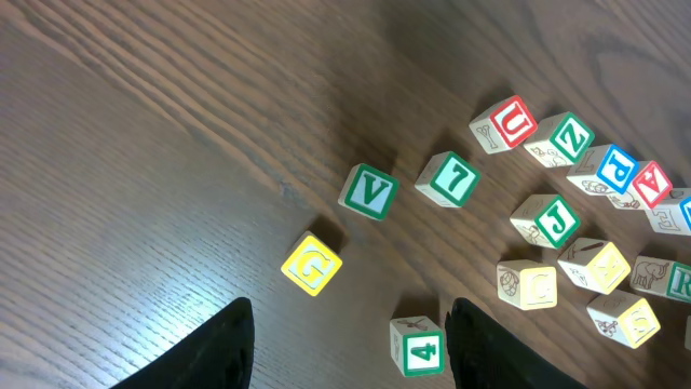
Splitting the image with a vertical line between the yellow cube at (313, 264) and the green-edged cube at (449, 178), is the green-edged cube at (449, 178) in the right or left part?
A) left B) right
=> B
Does nudging the green-edged cube at (449, 178) toward the right edge of the picture mean closing in on the yellow cube at (313, 264) sideways?
A) no B) yes
=> A
